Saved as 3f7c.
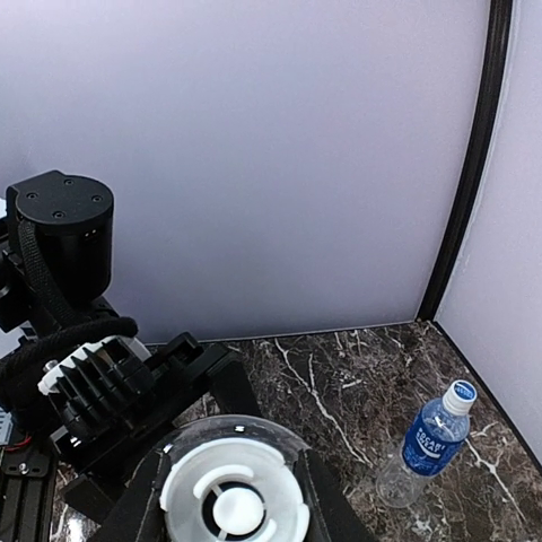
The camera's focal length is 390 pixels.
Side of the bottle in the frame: right.
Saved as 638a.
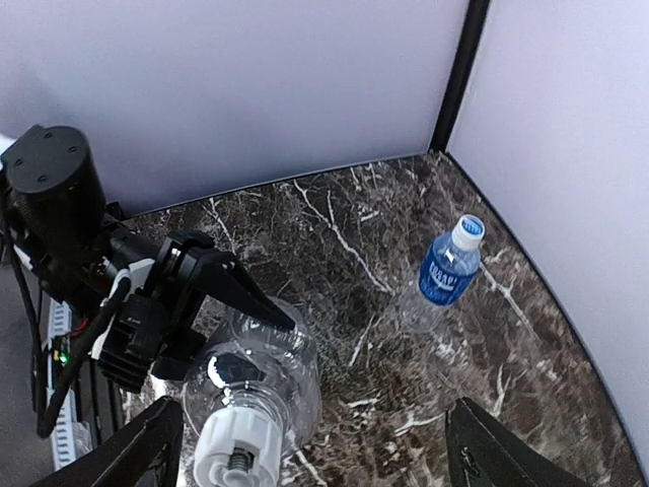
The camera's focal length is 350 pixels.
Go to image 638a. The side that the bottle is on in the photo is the right.
